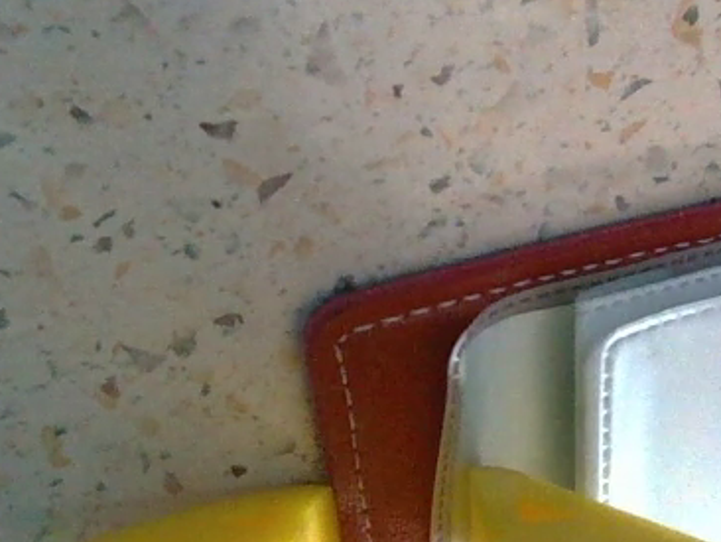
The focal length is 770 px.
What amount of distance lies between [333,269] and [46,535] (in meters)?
0.04

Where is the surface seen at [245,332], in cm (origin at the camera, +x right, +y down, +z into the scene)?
(-1.2, 0.6, 8.0)

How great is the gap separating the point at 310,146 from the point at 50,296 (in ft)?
0.09

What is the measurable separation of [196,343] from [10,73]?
0.03m

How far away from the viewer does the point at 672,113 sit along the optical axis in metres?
0.08

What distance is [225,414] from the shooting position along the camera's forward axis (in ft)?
0.27

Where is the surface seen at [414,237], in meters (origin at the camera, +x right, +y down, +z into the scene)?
(0.006, -0.004, 0.081)

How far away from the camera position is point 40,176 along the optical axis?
0.07 metres

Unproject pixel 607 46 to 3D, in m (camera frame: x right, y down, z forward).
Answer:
(0.026, -0.024, 0.079)

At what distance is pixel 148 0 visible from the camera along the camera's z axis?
6.5 cm

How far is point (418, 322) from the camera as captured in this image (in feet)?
0.27

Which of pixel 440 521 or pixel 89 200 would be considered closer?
pixel 89 200

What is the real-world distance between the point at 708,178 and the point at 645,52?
19 millimetres

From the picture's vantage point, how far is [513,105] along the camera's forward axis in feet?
0.26

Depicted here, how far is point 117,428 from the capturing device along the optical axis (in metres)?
0.08

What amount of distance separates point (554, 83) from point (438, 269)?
0.076 feet

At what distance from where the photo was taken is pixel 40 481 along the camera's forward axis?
0.261ft

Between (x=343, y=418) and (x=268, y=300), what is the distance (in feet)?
0.05

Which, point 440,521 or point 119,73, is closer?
point 119,73

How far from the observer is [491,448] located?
8.9cm
